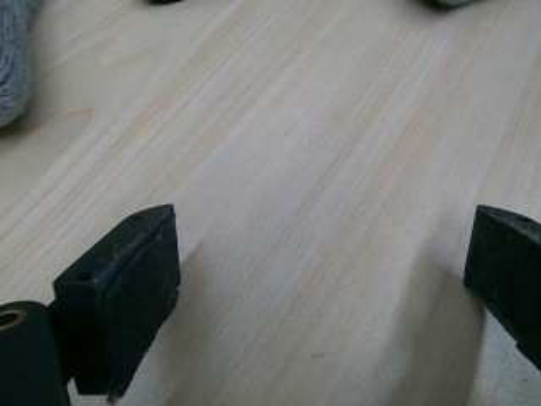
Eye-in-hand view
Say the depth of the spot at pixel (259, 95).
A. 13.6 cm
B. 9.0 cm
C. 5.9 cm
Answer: A
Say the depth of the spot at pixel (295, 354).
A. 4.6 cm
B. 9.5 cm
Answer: B
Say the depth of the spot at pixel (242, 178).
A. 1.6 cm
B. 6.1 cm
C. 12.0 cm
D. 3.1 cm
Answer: C
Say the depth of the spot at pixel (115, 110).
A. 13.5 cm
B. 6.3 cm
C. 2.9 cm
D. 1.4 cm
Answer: A
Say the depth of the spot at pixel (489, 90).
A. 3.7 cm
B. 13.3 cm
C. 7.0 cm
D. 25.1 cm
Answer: B
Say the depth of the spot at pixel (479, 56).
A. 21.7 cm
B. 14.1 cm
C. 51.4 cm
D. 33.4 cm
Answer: B
